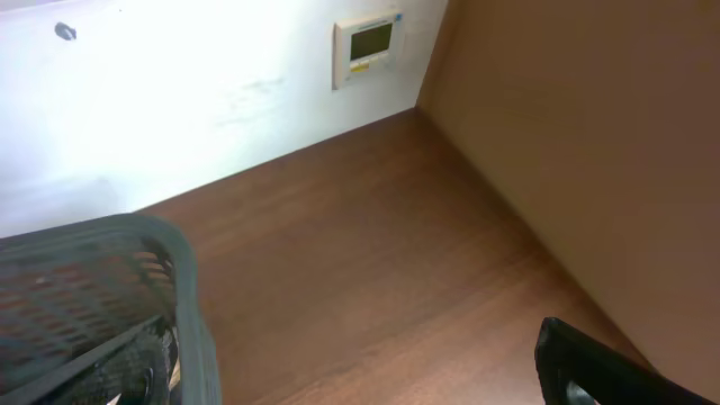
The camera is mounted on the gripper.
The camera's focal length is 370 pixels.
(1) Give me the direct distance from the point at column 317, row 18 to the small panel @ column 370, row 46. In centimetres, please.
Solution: 11.8 cm
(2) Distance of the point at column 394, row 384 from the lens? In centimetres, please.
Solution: 53.9 cm
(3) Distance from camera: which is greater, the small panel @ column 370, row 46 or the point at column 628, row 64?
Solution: the small panel @ column 370, row 46
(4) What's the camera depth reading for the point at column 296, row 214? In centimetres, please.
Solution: 68.2 cm
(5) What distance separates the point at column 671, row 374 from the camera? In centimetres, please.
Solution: 56.3 cm
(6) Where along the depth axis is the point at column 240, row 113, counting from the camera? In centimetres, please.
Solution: 61.4 cm
